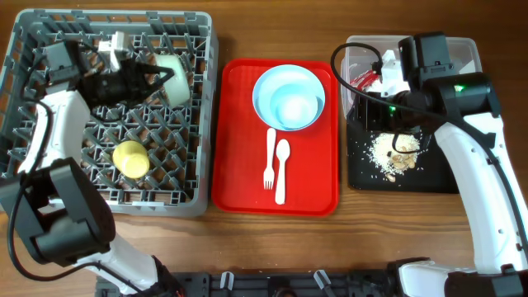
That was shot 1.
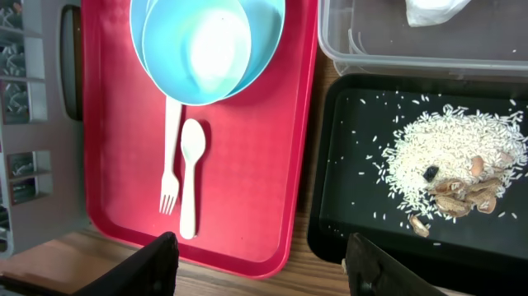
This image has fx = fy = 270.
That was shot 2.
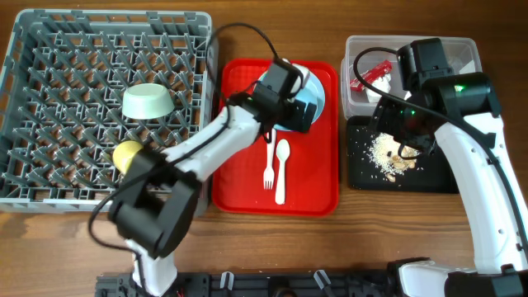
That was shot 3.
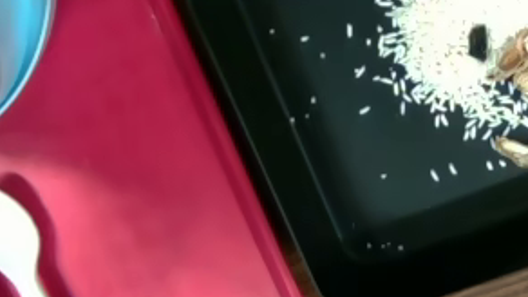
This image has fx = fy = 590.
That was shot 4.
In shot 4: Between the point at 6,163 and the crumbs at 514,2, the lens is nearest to the crumbs at 514,2.
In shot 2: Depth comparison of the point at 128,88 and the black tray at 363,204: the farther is the point at 128,88.
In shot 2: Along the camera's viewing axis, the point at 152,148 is 35.4 centimetres out.
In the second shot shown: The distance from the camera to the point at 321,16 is 17.8 centimetres.
